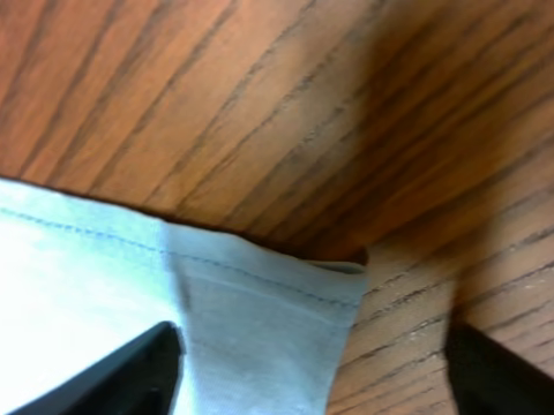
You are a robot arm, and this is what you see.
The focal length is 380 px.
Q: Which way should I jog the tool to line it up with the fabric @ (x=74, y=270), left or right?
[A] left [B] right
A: [A] left
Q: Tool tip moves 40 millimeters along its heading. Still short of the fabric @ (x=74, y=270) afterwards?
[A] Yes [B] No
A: [B] No
